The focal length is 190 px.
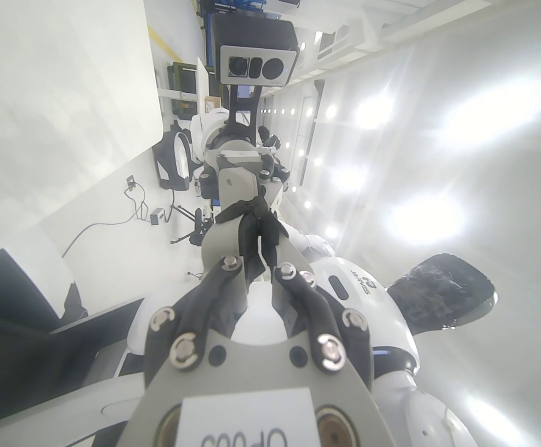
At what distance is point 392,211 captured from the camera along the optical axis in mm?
4289

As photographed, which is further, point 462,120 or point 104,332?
point 462,120

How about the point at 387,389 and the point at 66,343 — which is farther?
the point at 66,343

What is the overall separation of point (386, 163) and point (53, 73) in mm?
5330

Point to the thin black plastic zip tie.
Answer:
(254, 211)

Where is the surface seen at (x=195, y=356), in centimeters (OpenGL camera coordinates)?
(-2.1, -4.3, -6.1)

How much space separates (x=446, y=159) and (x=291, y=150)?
14.719ft

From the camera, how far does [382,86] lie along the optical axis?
4.309 metres

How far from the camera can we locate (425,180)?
12.242ft

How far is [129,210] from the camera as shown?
69.80 inches

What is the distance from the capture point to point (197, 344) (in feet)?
0.209

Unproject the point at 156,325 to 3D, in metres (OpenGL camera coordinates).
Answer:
(-0.040, -0.040, -0.072)

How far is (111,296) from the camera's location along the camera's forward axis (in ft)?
5.023

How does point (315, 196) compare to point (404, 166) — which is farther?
point (315, 196)

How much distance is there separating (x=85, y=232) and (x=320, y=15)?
6.695 m

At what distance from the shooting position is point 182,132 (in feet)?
7.865

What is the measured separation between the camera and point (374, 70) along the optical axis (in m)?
4.429

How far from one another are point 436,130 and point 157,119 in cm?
490.5
